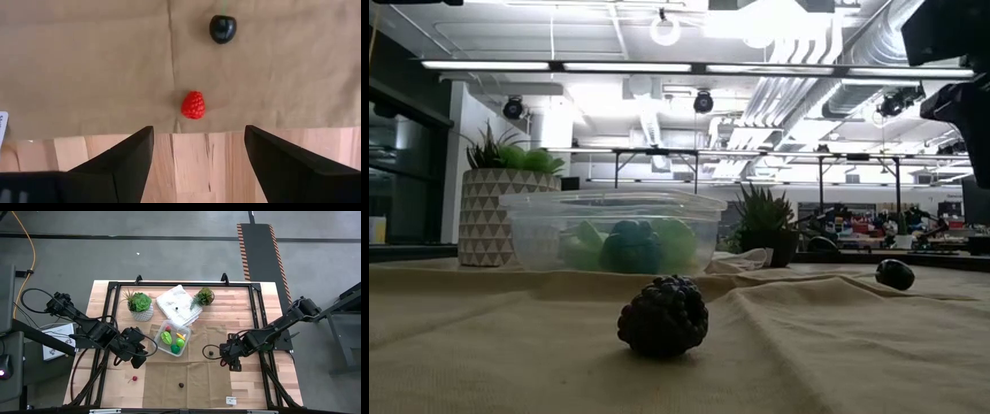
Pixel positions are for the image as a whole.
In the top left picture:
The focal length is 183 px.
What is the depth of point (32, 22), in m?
0.18
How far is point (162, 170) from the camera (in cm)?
20.6
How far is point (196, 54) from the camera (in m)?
0.18
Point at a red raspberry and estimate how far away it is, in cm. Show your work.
Pixel: (193, 105)
Edge pixels: (193, 91), (193, 119)
Apparent size = 119 − 91 = 28 px
Actual size ≈ 2.8 cm
Depth = focal length × actual size / apparent size = 183 × 2.8 / 28 = 18.3 cm
